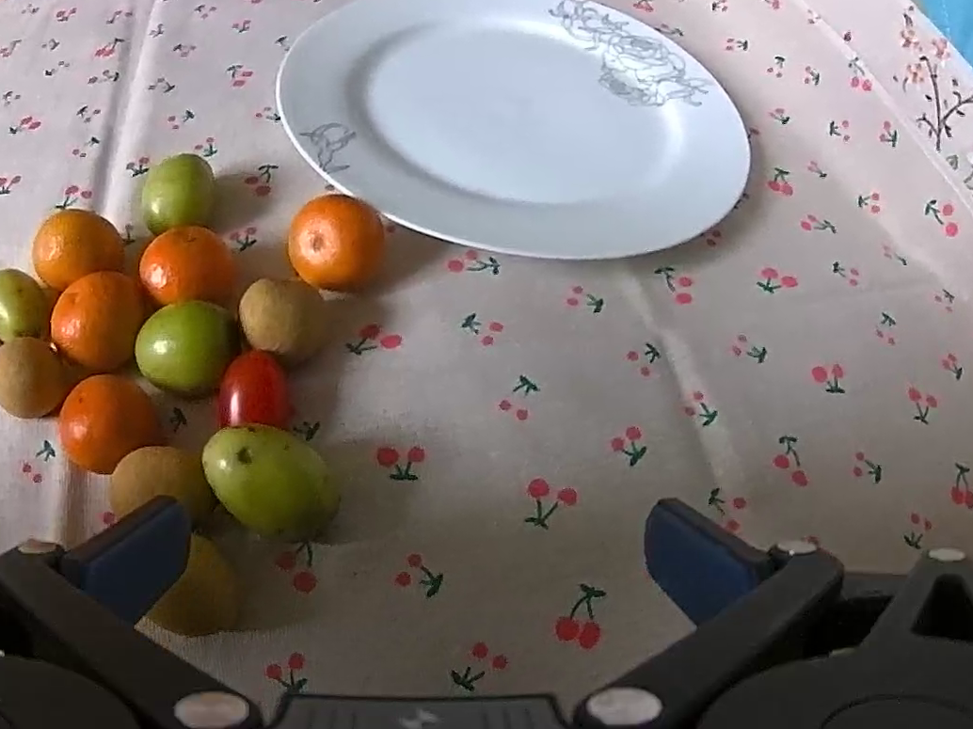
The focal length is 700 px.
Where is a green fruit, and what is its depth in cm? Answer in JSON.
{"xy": [266, 478], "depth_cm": 17.1}
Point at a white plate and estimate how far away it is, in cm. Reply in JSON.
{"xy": [497, 117], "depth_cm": 28.9}
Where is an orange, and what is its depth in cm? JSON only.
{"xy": [109, 419], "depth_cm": 18.6}
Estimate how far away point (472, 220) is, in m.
0.24
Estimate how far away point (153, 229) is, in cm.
24.3
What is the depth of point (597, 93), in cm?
30.3
